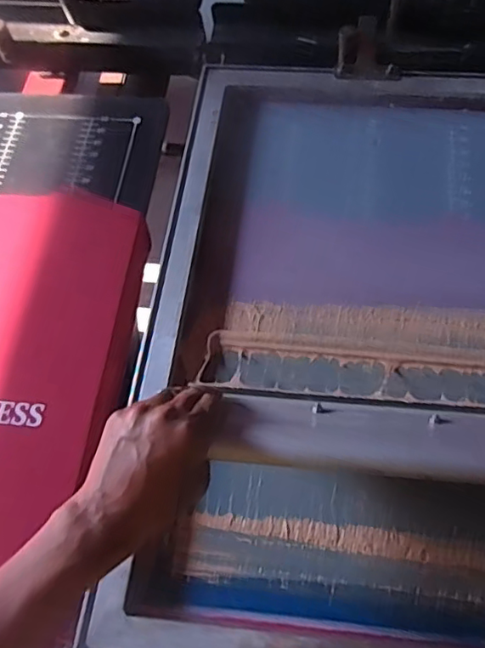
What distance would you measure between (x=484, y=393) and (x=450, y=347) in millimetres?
60

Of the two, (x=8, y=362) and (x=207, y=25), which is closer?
(x=8, y=362)

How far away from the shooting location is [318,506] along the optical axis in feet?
1.70

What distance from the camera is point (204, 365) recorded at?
1.886ft

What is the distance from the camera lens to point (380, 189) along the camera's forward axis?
2.137ft

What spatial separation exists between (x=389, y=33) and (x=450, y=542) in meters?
0.64

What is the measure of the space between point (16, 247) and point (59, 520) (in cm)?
37.8

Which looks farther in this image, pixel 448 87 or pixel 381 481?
pixel 448 87

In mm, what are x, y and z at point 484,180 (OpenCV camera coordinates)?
(289, -171, 628)

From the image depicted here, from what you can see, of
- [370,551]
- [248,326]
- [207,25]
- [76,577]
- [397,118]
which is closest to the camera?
[76,577]

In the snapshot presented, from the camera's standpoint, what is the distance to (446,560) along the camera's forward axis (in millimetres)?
486

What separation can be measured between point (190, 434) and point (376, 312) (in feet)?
0.89

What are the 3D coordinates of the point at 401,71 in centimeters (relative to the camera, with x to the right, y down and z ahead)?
(20.0, -31.8, 66.4)

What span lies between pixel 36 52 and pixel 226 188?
14.29 inches

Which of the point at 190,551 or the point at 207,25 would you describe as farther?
the point at 207,25

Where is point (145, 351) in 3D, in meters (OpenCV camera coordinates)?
(-0.096, 0.027, 0.574)

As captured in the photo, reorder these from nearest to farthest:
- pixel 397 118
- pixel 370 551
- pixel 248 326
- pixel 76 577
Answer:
pixel 76 577, pixel 370 551, pixel 248 326, pixel 397 118

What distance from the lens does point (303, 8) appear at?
0.77 metres

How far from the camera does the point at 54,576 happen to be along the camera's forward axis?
37.3 centimetres

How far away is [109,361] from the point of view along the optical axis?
0.60 meters

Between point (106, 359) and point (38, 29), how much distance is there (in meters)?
0.50

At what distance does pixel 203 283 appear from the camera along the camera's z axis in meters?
0.62

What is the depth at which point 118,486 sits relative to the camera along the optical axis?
0.40 meters
